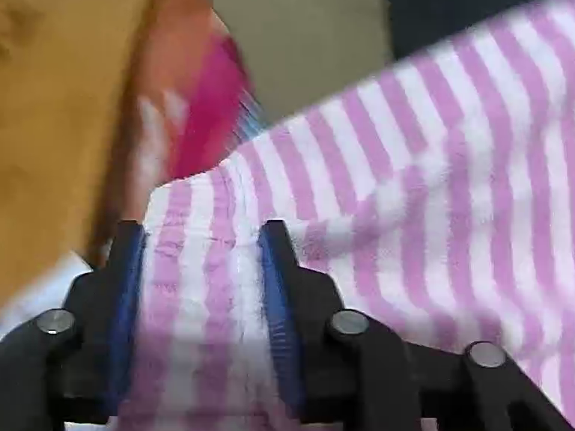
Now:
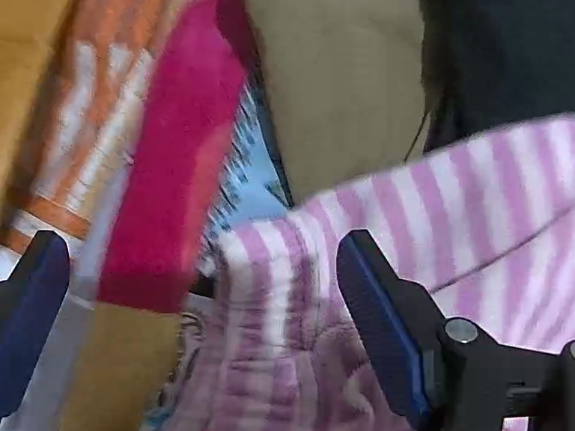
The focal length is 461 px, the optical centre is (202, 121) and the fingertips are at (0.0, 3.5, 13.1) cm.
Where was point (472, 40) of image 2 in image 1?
out of view
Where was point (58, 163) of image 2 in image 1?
[140, 201]
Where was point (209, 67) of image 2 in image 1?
[215, 84]
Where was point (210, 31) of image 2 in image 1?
[220, 58]
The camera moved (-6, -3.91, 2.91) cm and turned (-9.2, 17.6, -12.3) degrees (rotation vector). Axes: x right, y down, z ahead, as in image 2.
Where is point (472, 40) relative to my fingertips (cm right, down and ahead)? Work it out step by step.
Same point in image 1: out of view, so can't triangulate
Depth: about 14.6 cm
Right of the camera: about 9.9 cm
Down from the camera: about -3.0 cm
Offset = (right, down, depth) - fingertips = (9.9, -3.0, 14.6) - (0.0, 3.5, 13.1) = (9.9, -6.5, 1.5) cm
Between the fingers? no
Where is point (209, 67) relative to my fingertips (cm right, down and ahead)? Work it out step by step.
Same point in image 1: (215, 84)
Lens distortion: small
Corrected for the turn = (215, 84) rotated by (9.2, -17.6, 12.3) degrees = (86, -7)
Disparity in x = 86 - 209 = -123 px
Pixels from centre = 86 - 202 = -116 px
Depth = (focal length * move right - pixels from centre * move ahead) / disparity = (461 * (-6) - (-116) * 2.91) / (-123) = (-2766 - (-337.56)) / (-123) = -2428.44 / (-123) = 19.7 cm
Right of the camera = (x - centre x) * depth / focal length = (209 - 202) * 19.7 / 461 = 0.3 cm
Down from the camera = (y - centre y) * depth / focal length = (67 - 121) * 19.7 / 461 = -2.3 cm
Offset = (right, down, depth) - fingertips = (0.3, -2.3, 19.7) - (0.0, 3.5, 13.1) = (0.3, -5.8, 6.6) cm
Between the fingers? no
